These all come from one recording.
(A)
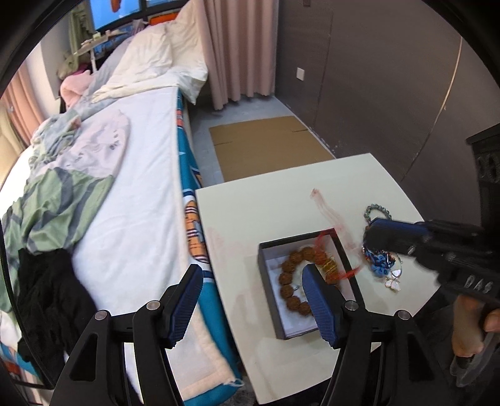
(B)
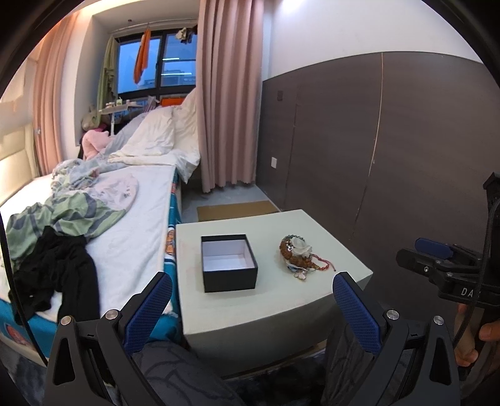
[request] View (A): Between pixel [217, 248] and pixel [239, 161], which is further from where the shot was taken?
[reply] Pixel [239, 161]
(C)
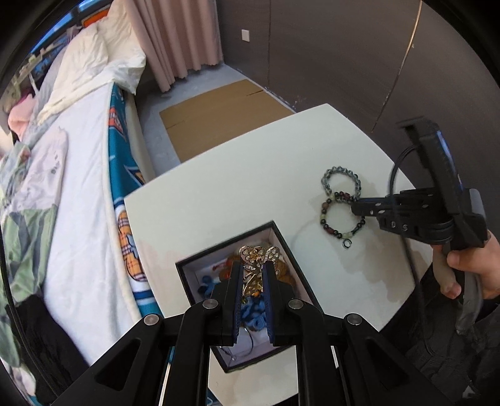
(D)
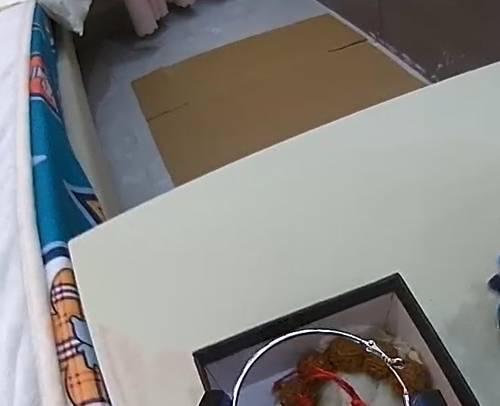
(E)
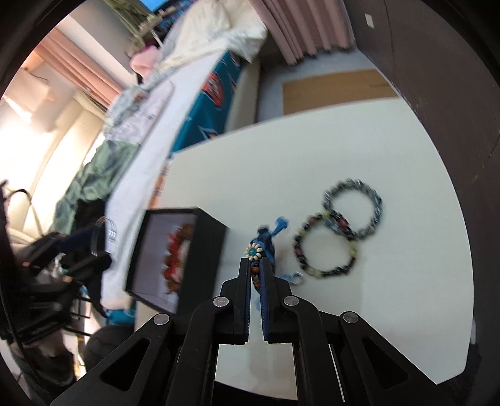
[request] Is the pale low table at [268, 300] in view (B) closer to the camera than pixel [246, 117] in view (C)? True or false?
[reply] True
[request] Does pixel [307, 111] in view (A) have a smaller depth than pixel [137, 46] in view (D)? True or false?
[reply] True
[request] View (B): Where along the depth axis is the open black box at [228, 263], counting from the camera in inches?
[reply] 16.9 inches
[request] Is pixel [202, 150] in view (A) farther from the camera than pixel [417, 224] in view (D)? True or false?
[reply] True
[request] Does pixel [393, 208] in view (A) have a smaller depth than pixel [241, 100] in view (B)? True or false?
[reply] True
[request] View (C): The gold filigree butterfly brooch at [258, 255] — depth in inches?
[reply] 7.6 inches
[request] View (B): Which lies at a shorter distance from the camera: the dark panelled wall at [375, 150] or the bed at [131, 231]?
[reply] The bed
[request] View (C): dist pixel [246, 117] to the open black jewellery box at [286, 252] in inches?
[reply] 38.9 inches
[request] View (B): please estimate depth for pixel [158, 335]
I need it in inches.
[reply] 10.2 inches
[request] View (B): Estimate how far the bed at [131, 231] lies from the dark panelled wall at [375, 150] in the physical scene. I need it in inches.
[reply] 38.9 inches
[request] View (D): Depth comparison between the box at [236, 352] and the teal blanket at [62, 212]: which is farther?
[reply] The teal blanket
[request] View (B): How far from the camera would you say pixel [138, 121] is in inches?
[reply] 60.4 inches
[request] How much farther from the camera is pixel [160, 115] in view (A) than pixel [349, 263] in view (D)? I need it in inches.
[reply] 10.8 inches
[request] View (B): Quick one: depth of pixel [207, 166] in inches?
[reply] 65.8 inches
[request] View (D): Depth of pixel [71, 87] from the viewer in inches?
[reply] 35.0 inches
